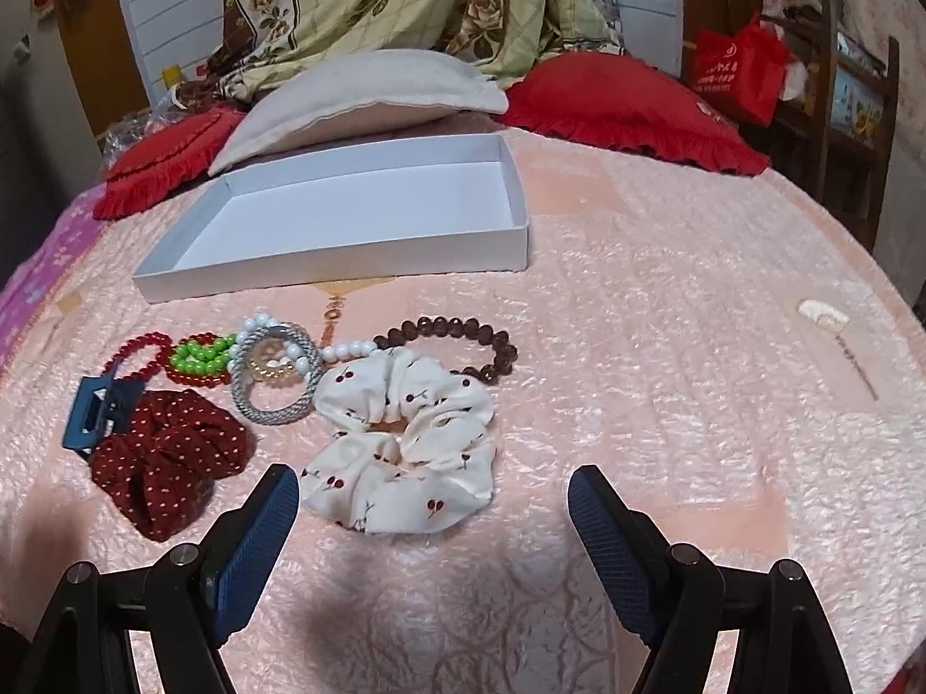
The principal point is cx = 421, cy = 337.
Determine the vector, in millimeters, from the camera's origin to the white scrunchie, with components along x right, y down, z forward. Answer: (-20, 43, 142)
